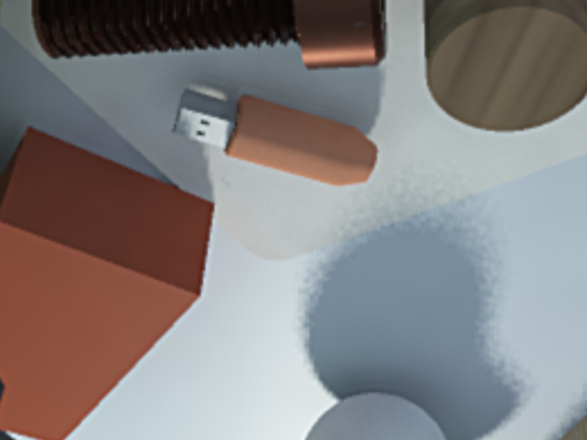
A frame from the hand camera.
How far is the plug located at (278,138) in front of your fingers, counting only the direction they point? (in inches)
Around 3.0 in
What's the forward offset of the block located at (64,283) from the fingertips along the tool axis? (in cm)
Around 6.0 cm
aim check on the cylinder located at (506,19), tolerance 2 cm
No
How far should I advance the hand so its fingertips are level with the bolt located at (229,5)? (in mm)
Around 71 mm
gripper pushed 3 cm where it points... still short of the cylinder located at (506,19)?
Yes
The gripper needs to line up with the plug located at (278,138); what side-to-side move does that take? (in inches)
0.4 in to the left
